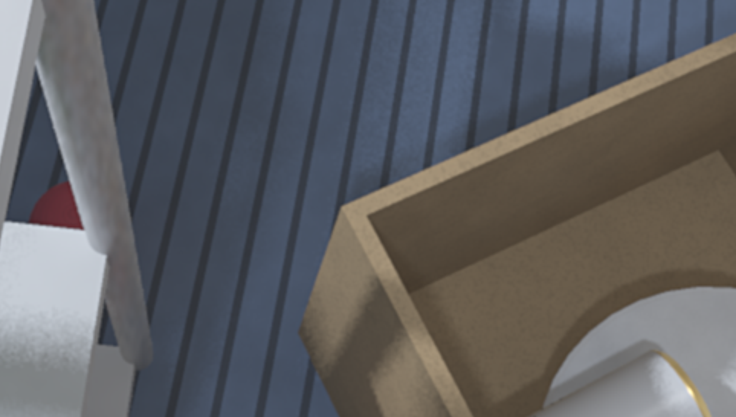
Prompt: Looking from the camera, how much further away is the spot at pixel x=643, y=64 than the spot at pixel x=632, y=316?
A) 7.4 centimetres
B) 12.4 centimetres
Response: B

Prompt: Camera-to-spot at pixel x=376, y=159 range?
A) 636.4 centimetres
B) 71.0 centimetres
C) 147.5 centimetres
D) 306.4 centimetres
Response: B

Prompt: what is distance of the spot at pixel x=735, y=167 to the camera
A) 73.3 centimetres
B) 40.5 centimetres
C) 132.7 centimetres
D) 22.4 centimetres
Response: A

